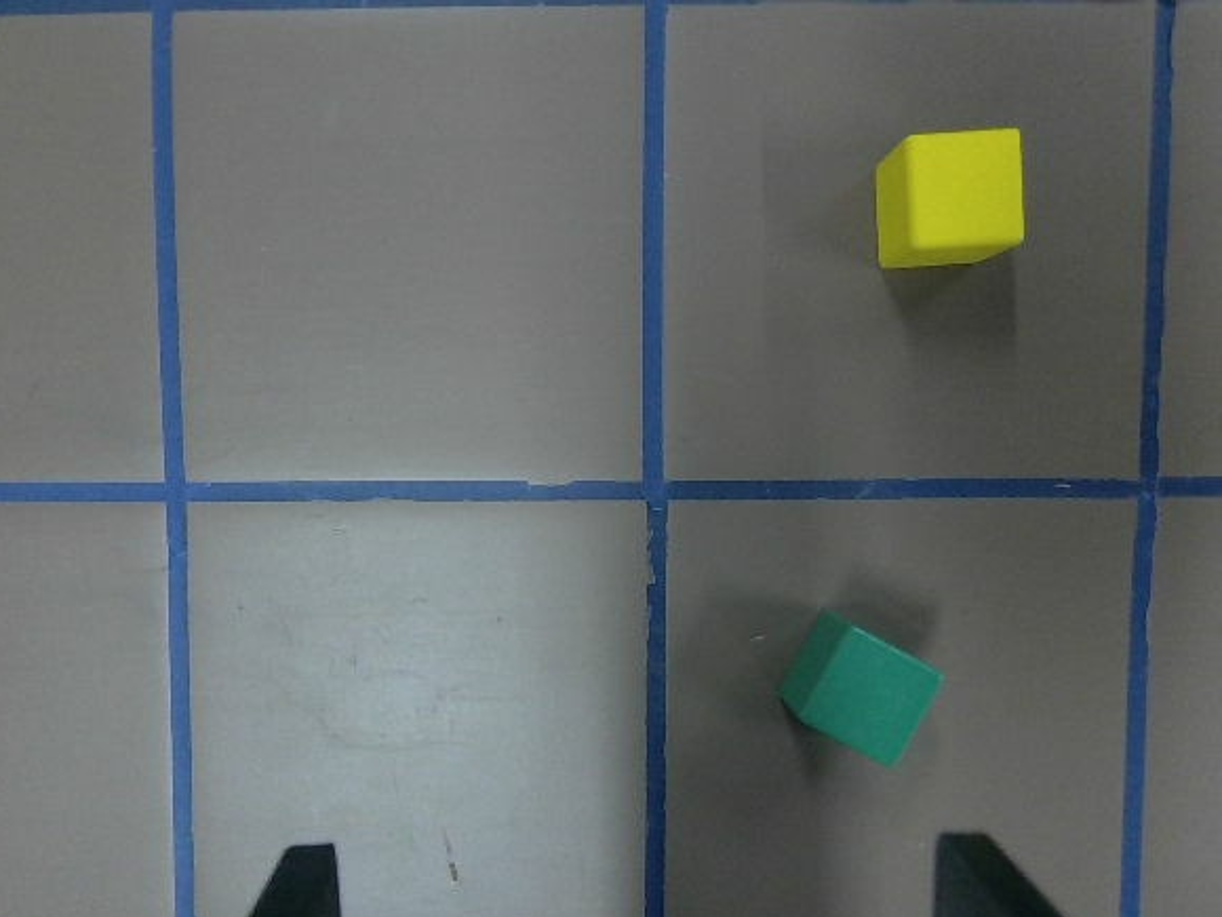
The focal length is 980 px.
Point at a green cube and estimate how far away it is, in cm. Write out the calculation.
Pixel: (862, 686)
Endpoints: (797, 656), (920, 724)
Size in the image = √((920 − 797)² + (724 − 656)²) = 141 px
Actual size ≈ 6.3 cm
Distance = focal length × actual size ÷ size in the image = 980 × 6.3 ÷ 141 = 43.8 cm
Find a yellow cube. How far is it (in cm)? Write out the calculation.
Pixel: (949, 197)
Endpoints: (876, 203), (1025, 194)
Size in the image = √((1025 − 876)² + (203 − 194)²) = 149 px
Actual size ≈ 6.4 cm
Distance = focal length × actual size ÷ size in the image = 980 × 6.4 ÷ 149 = 42.1 cm
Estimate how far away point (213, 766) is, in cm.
49.7
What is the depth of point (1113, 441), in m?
0.478
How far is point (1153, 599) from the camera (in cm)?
48.3
